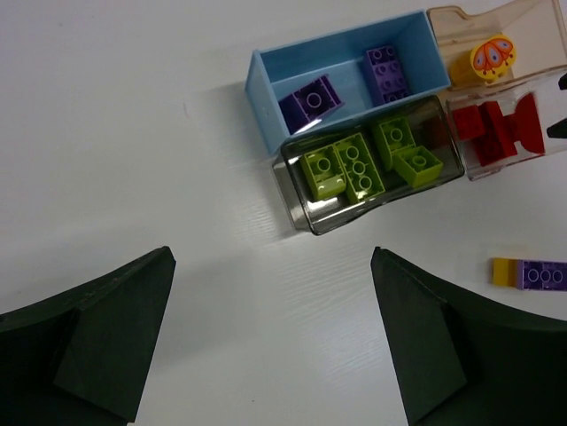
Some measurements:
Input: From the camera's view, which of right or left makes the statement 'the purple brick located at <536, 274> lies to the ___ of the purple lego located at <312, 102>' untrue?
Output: Left
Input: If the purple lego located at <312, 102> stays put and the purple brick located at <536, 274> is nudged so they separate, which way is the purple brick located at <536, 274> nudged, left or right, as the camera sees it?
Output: Right
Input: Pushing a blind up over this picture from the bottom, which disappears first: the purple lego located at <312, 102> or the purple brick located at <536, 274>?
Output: The purple brick
